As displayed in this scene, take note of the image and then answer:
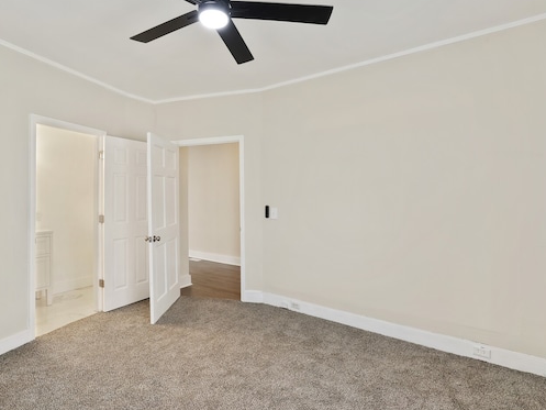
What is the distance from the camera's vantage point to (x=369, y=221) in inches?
128

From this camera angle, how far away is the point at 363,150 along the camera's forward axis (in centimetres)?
329

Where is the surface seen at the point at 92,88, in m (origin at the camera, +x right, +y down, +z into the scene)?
(-2.03, -1.31, 3.56)

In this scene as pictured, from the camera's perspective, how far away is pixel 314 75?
11.7 feet

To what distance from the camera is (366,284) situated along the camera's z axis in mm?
3302

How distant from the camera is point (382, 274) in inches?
126

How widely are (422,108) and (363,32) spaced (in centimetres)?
86

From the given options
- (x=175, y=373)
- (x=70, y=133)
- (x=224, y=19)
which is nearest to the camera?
(x=224, y=19)

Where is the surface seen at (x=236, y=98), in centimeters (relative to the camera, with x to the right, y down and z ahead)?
(-46, -135, 406)

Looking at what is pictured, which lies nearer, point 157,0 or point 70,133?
point 157,0

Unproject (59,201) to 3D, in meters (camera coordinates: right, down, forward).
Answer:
(-2.95, -0.05, 4.38)

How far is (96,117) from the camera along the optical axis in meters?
3.61

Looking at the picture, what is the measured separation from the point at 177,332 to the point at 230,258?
3408mm

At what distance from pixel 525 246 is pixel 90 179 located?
5.17 m

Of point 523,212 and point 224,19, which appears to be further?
point 523,212

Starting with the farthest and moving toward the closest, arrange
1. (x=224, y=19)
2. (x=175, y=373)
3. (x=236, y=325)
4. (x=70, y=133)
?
(x=70, y=133)
(x=236, y=325)
(x=175, y=373)
(x=224, y=19)

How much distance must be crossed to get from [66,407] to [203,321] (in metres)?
1.52

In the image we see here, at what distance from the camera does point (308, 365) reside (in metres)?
2.59

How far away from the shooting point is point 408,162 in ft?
9.95

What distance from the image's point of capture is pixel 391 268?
3145mm

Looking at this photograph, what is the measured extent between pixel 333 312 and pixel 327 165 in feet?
5.19

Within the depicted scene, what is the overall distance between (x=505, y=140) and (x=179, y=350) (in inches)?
125

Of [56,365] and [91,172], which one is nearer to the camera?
[56,365]
